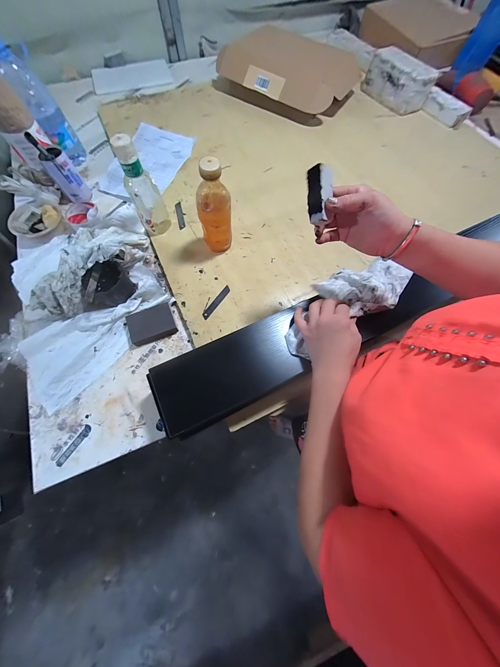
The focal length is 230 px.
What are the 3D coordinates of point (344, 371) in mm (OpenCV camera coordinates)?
(142, 57, 341)

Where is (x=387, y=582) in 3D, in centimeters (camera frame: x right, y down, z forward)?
(9.9, 17.9, 16.3)

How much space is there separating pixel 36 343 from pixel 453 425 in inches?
27.98

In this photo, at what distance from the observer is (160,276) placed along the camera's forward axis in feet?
1.92

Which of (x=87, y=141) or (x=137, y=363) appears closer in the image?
(x=137, y=363)

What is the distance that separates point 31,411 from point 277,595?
1.19m

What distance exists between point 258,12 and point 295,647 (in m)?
2.47

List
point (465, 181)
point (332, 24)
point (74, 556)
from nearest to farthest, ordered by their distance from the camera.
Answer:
point (465, 181), point (332, 24), point (74, 556)

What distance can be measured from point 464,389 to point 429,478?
0.08m

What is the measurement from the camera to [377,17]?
0.95 meters

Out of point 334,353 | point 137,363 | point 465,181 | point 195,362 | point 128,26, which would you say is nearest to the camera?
point 334,353

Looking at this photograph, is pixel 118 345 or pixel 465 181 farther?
pixel 465 181

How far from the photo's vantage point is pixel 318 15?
91.8cm

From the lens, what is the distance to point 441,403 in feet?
0.64

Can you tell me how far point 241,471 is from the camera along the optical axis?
1171 mm

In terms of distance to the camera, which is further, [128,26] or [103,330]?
[128,26]

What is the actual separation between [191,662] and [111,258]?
1.60 metres

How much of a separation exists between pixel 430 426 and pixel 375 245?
0.25 metres

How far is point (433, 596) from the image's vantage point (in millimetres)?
138

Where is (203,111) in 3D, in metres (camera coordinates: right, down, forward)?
(-0.161, -0.772, 0.788)

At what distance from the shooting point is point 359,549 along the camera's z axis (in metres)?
0.19

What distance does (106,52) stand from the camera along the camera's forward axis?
85.1 cm

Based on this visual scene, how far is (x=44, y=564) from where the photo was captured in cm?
105.8
